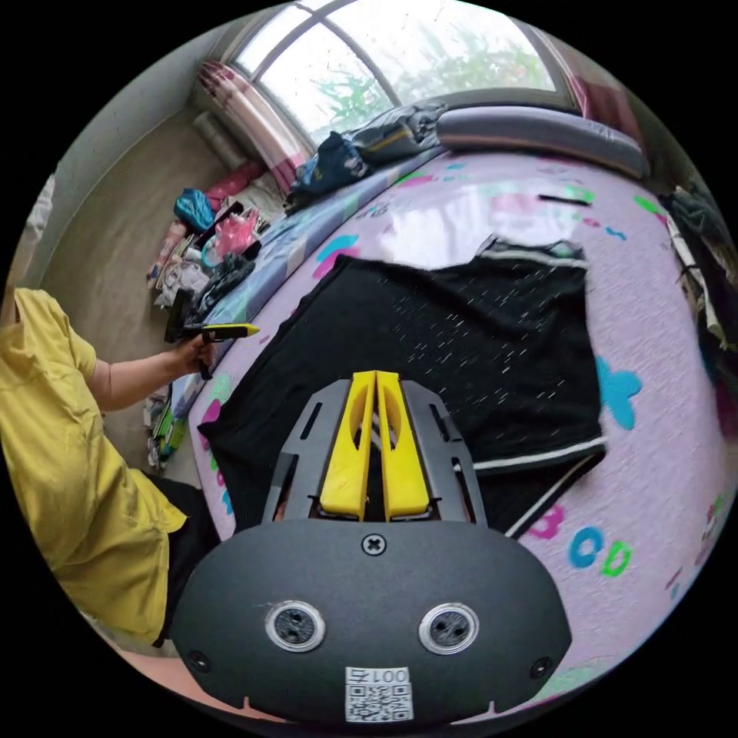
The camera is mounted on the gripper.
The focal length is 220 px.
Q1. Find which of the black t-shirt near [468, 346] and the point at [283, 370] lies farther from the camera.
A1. the point at [283, 370]

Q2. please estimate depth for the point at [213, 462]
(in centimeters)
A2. 36.9 cm

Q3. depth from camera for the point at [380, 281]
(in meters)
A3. 0.362 m

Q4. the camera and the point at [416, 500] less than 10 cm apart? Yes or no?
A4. yes

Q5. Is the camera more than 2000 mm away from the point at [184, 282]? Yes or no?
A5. no

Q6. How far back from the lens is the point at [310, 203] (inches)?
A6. 34.2 in

